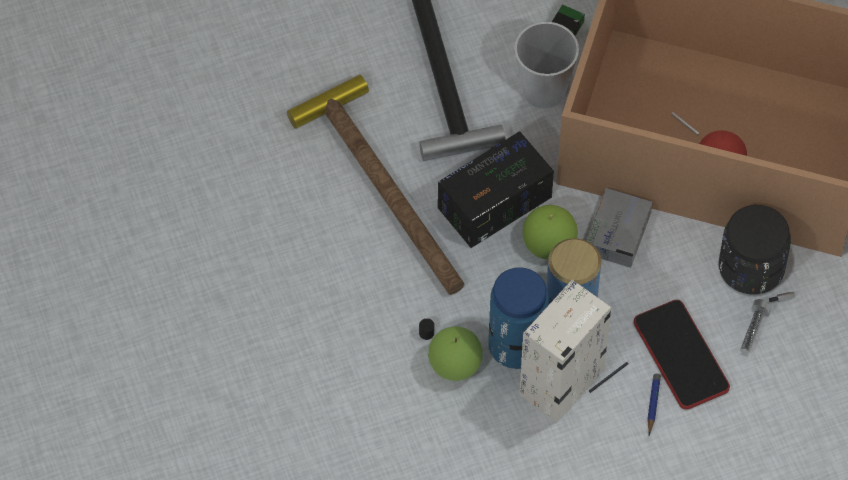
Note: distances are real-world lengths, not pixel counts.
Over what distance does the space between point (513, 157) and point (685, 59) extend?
310mm

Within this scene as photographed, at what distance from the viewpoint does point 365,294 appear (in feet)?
13.245

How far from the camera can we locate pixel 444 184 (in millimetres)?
4036

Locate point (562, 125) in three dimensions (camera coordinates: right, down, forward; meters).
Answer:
(0.175, -0.145, 3.990)

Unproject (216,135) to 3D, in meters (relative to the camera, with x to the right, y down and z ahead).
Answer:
(-0.273, -0.137, 4.154)

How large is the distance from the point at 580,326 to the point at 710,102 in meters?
0.492

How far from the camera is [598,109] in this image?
4171mm

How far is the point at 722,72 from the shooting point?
4200 millimetres

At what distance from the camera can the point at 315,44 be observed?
4224 millimetres

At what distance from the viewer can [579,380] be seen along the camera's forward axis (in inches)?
154.23

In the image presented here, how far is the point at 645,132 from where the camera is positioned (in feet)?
12.987

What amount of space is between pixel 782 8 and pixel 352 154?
59.0 cm

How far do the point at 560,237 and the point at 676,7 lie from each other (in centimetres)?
36.5

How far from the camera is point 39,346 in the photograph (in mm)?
3999
